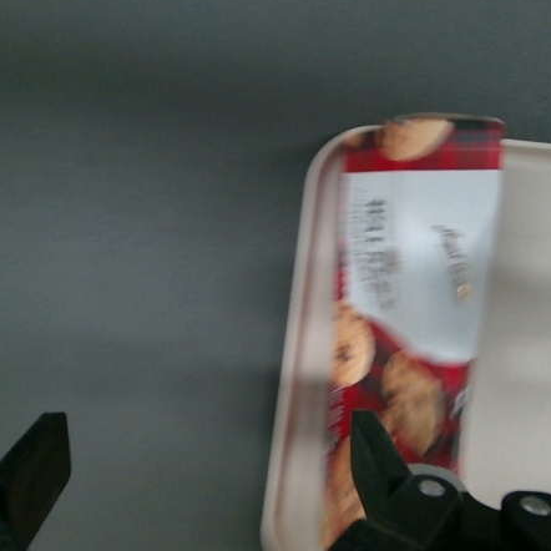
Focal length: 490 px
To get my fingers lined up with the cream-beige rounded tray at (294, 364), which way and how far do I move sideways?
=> Right 1.7 inches
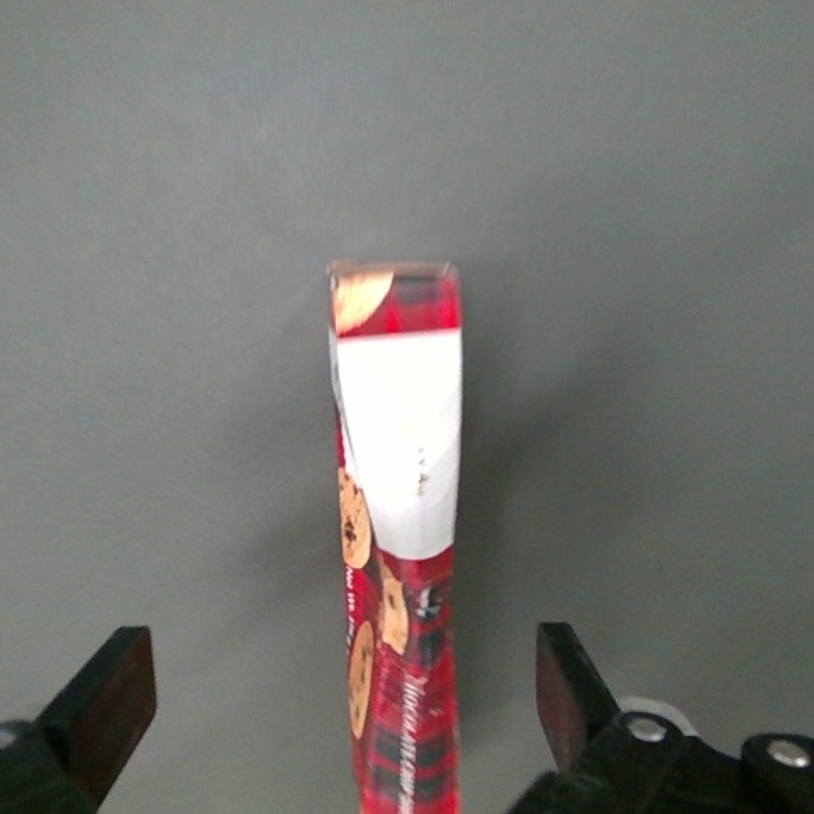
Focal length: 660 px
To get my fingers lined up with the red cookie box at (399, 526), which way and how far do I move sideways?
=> Right 0.7 inches
